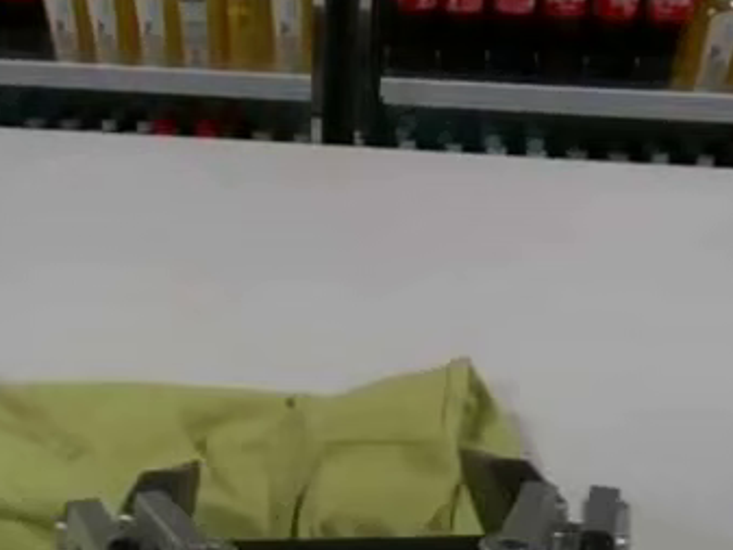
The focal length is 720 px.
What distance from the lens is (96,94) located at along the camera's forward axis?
4.491 feet

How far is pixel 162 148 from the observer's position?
0.633 meters

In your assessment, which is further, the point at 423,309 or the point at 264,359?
the point at 423,309

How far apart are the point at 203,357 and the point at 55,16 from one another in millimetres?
950

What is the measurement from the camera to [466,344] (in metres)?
0.403

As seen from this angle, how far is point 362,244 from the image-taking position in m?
0.496

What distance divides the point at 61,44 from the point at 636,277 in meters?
0.999

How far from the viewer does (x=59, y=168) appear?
1.922 ft

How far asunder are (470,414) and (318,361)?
0.289 ft

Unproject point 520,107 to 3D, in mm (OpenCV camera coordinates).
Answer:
(229, -249, 1116)

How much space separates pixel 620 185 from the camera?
0.606 meters

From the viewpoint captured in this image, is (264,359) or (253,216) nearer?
(264,359)

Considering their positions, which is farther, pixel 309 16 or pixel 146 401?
pixel 309 16

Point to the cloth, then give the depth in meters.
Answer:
[333,455], 0.313 meters

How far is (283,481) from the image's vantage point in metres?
0.303

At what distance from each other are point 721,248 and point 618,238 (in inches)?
2.70

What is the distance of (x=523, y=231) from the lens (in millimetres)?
524

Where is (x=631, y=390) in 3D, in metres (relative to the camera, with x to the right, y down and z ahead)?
(0.135, 0.060, 0.376)
